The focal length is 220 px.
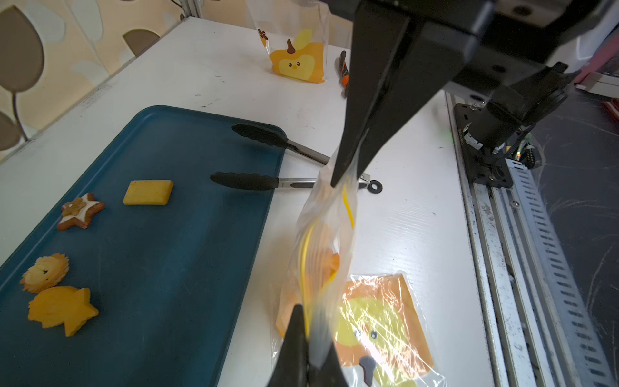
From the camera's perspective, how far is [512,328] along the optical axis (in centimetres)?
25.3

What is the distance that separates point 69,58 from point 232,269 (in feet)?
1.616

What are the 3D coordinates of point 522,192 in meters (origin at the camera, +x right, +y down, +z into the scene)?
(0.354, 0.001, 0.356)

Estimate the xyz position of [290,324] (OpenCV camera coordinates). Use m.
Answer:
(-0.006, 0.046, 0.081)

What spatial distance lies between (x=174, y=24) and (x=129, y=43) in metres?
0.165

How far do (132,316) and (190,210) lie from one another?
12.3 cm

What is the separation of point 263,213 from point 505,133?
400mm

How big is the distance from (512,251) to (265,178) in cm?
36.1

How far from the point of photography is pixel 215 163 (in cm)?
33.9

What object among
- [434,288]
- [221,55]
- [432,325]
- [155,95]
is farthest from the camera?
[221,55]

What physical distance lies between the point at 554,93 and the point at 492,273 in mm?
236

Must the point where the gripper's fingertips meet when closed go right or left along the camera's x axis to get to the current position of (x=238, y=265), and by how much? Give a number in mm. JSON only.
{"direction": "left", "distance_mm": 85}

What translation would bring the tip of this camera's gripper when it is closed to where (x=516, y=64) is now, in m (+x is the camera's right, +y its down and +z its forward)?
(0.102, -0.108, 0.010)

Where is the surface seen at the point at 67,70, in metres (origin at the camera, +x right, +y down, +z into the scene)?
(-0.445, -0.210, 0.397)

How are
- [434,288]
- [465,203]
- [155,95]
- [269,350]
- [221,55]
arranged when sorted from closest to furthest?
[269,350] < [434,288] < [465,203] < [155,95] < [221,55]

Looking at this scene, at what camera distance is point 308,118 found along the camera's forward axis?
1.361 feet

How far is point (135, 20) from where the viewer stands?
497mm

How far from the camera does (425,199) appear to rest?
340mm

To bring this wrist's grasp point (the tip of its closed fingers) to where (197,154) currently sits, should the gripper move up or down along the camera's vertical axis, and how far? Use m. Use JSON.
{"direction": "up", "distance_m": 0.106}

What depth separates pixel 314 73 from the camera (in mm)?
459

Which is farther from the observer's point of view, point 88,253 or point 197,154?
point 197,154

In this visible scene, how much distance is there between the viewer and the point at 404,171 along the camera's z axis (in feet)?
1.202

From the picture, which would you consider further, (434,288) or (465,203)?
(465,203)

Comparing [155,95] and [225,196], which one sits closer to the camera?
[225,196]

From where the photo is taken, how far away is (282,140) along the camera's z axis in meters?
0.352

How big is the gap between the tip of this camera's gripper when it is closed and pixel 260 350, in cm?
17.6

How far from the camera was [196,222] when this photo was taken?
288 mm
